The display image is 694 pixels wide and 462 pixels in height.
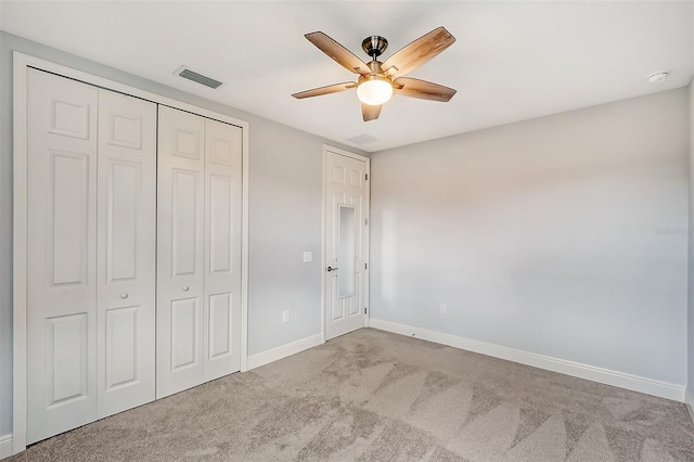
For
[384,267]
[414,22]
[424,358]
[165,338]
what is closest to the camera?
[414,22]

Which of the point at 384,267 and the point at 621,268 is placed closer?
the point at 621,268

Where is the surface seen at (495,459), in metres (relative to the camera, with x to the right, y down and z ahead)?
(0.90, 1.39, 1.93)

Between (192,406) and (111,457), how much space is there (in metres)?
0.61

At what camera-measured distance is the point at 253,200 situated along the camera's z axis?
3264 millimetres

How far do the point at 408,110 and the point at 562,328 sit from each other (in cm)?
264

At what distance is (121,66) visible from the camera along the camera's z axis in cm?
236

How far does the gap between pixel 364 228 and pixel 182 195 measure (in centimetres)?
256

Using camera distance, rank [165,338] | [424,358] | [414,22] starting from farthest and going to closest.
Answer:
[424,358] > [165,338] > [414,22]

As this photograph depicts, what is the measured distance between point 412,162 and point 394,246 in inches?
46.7

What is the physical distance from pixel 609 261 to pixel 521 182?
42.9 inches

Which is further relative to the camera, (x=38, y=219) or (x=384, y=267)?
(x=384, y=267)

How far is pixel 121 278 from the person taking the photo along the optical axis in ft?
7.91

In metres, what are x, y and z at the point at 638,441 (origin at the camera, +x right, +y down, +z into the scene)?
(1.93, 1.39, 2.10)

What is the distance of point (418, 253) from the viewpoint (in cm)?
421

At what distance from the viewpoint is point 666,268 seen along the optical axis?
269 cm

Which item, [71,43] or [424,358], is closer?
[71,43]

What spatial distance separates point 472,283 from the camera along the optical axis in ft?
12.3

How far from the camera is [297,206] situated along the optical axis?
12.1 ft

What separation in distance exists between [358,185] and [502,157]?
1.86 meters

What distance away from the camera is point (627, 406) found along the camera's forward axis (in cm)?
254

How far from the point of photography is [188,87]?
8.82ft

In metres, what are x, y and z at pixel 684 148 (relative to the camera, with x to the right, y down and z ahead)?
(2.80, -0.69, 2.64)
